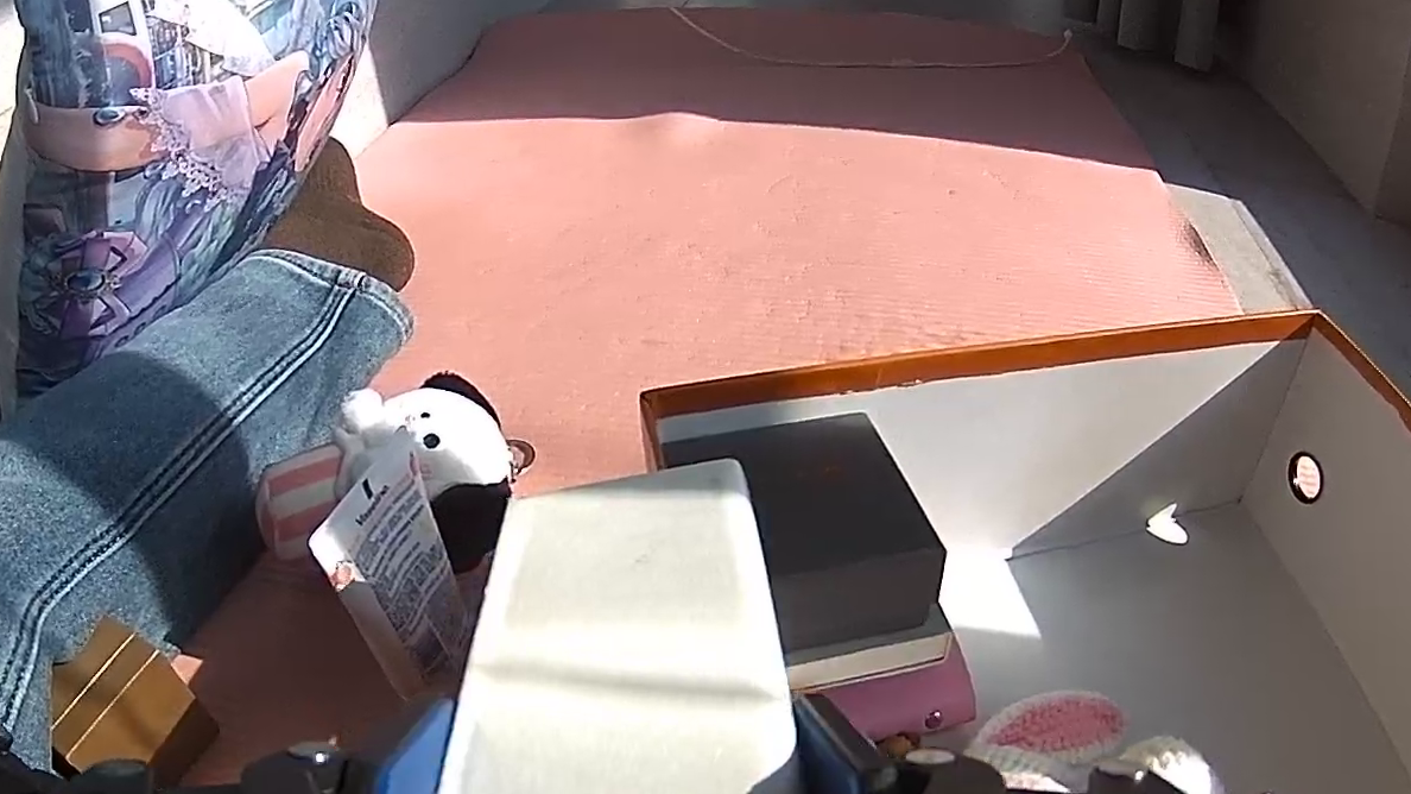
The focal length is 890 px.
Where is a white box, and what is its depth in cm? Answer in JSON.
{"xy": [628, 651], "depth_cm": 13.2}
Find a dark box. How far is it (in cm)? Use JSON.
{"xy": [818, 533], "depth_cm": 25.7}
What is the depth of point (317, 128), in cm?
49.1
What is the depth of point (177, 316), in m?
0.433
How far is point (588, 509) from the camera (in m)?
0.168
